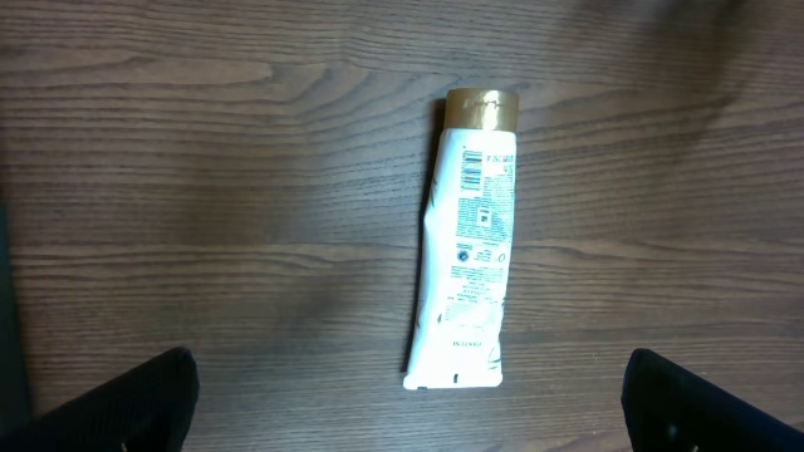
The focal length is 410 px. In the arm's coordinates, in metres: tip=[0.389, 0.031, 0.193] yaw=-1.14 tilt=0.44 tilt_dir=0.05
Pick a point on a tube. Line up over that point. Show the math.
Tube: at (454, 362)
Where the gripper would land: (353, 260)
Error right in the picture ≈ 0.070 m
Error up in the picture ≈ -0.071 m
Picture right, in the arm's axes = (cos(yaw), sin(yaw)) = (cos(-1.14), sin(-1.14)) = (0.418, -0.909)
Picture up, in the arm's axes = (-sin(yaw), cos(yaw)) = (0.909, 0.418)
Move = error right · picture right + error up · picture up = 0.070 · (0.418, -0.909) + (-0.071) · (0.909, 0.418) = (-0.035, -0.093) m
Goal = tip + move = (0.389, 0.031) + (-0.035, -0.093) = (0.354, -0.062) m
Length of the move = √((-0.035)² + (-0.093)²) = 0.099 m
Lined up to begin with (within 0.02 m)? 0.099 ≥ 0.02, so no
